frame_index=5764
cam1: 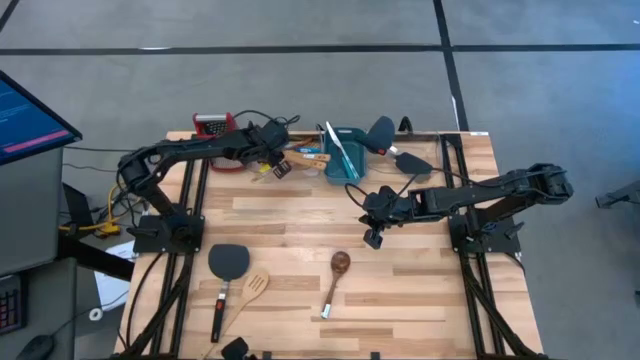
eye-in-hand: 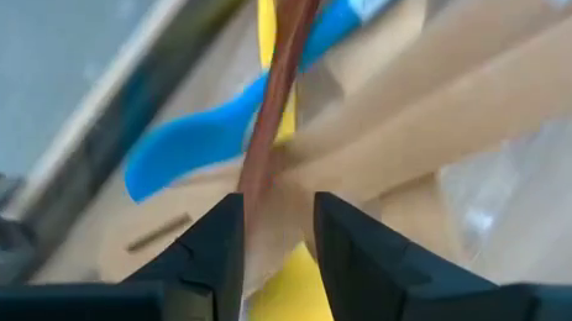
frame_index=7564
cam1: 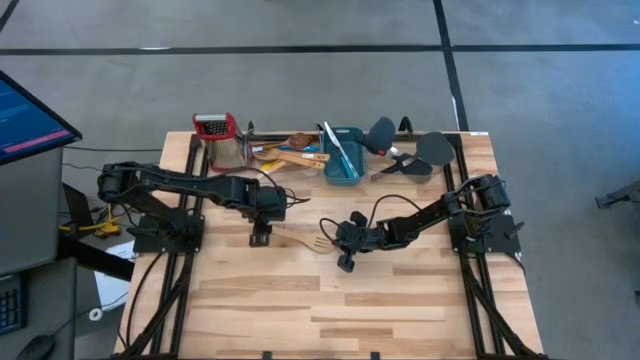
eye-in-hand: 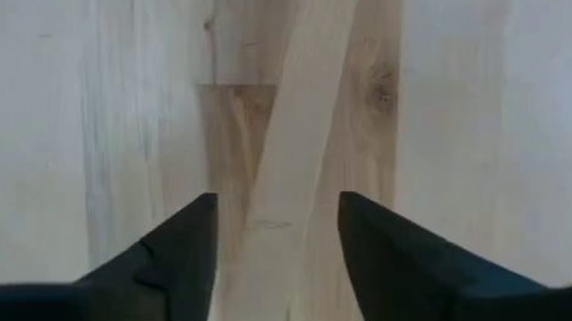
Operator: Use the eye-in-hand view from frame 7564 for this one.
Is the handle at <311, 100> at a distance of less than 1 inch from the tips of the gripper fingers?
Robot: No.
